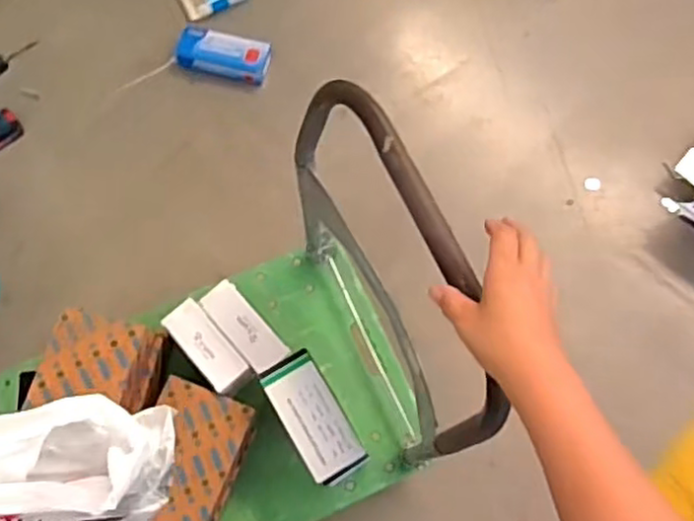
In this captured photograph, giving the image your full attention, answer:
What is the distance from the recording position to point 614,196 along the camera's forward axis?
4.857ft

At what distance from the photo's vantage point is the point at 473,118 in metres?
1.55

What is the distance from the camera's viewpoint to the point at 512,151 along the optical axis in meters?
1.50

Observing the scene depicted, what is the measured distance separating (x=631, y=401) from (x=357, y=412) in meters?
0.53

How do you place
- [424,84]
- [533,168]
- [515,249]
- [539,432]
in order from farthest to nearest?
[424,84] > [533,168] > [515,249] > [539,432]

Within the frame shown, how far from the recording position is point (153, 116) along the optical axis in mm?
1565

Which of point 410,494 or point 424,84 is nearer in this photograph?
point 410,494

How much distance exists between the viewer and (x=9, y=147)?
4.977 ft

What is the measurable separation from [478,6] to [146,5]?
2.567 ft

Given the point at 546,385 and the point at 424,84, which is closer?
the point at 546,385

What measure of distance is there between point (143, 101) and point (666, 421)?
127.8cm

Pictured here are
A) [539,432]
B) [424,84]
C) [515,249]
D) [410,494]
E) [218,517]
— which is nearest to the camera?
[539,432]

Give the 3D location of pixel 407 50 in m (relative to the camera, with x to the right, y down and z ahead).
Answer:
(0.144, -0.496, 1.641)

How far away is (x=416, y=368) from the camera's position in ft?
3.99

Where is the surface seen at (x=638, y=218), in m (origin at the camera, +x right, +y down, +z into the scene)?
(0.630, -0.091, 1.502)

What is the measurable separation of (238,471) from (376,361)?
29.8cm

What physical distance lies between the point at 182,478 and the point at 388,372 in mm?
389

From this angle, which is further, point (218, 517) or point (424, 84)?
point (424, 84)

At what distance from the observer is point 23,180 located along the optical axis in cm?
150.5

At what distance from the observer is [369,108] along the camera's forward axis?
0.72m

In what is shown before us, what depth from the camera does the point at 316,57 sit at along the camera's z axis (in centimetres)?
159.4

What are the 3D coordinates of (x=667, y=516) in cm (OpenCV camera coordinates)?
(18.0, 14.3, 38.9)

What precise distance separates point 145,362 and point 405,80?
92.1 cm
